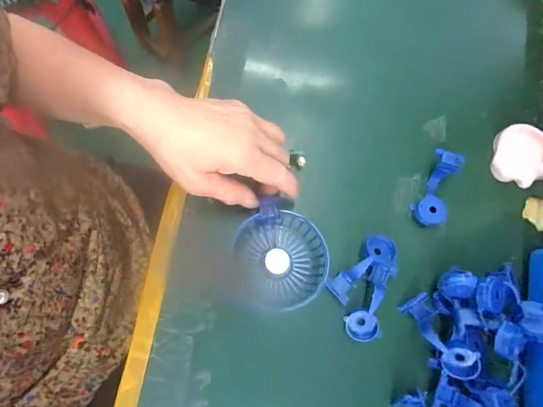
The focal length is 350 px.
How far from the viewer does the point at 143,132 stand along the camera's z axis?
0.885 ft

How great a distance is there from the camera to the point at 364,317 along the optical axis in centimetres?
33.4

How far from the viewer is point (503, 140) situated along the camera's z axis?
0.386 m

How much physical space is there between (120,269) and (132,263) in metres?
0.031

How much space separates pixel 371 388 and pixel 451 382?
71 millimetres

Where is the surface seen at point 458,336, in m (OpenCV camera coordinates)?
(0.160, 0.115, 0.316)

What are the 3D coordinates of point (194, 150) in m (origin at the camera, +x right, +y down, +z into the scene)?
(-0.062, -0.042, 0.271)

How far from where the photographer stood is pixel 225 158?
10.89 inches

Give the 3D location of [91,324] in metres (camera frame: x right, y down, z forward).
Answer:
(-0.186, 0.125, 0.343)

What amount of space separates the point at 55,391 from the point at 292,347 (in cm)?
25.7

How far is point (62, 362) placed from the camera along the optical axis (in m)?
0.325

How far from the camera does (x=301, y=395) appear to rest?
1.265 ft

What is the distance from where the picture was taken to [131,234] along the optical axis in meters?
0.429

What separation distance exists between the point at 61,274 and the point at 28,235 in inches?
2.51

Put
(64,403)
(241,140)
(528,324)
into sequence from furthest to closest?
(64,403) → (528,324) → (241,140)

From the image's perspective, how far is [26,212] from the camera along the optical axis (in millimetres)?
266

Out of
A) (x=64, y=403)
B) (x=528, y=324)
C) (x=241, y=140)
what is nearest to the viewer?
(x=241, y=140)

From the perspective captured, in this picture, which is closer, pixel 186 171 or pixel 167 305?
pixel 186 171

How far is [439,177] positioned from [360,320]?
16.6 centimetres

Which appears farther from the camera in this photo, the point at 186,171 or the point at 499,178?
the point at 499,178

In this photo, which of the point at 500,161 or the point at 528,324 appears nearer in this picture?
the point at 528,324

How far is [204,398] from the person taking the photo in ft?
1.351

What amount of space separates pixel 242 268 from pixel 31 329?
0.193m
